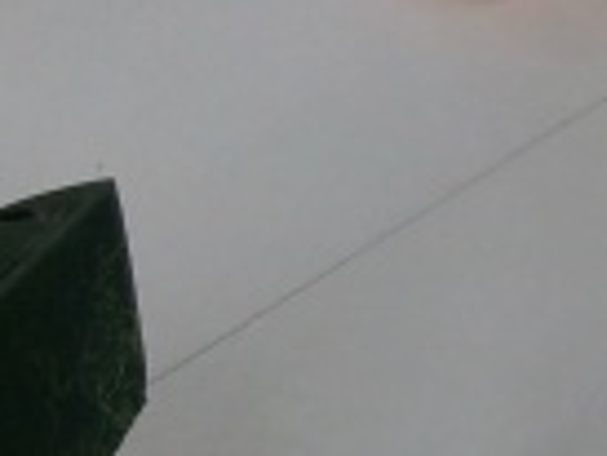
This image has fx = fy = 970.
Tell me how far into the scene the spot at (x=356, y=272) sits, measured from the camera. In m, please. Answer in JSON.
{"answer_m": 0.214}

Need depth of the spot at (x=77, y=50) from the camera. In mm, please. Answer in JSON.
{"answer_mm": 273}

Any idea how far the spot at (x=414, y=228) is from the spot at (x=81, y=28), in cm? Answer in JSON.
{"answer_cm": 11.5}

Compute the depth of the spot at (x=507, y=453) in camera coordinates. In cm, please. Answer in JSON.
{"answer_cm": 18.0}

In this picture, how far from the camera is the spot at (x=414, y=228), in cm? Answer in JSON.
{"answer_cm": 22.3}

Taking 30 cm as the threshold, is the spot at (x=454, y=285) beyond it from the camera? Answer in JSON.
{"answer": false}

